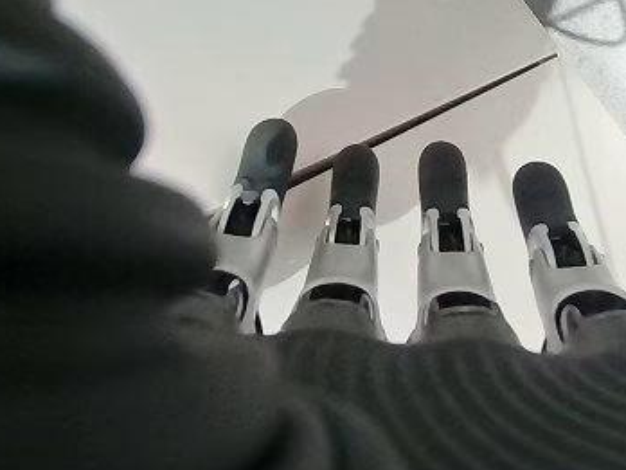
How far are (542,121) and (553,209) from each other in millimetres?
220

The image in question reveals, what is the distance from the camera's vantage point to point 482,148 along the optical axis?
0.792ft

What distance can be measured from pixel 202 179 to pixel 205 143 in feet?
0.037

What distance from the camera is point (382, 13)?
243mm

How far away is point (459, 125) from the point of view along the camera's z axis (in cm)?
23.8

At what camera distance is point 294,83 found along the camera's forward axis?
17.4cm

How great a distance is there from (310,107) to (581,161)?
0.730 ft

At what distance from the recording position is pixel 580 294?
9.4 centimetres

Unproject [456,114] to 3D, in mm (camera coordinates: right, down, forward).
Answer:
(66, -56, 240)

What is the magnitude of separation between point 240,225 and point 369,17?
0.530 ft

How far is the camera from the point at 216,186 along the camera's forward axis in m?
0.137

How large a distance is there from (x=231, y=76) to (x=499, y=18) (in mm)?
276

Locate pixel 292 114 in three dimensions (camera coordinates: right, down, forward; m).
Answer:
(-0.007, -0.038, 0.166)

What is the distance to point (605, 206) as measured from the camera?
30.7 cm

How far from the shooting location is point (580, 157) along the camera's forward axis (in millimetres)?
320

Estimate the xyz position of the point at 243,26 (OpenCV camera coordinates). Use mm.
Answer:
(-23, -69, 172)

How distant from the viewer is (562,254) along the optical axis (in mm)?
104
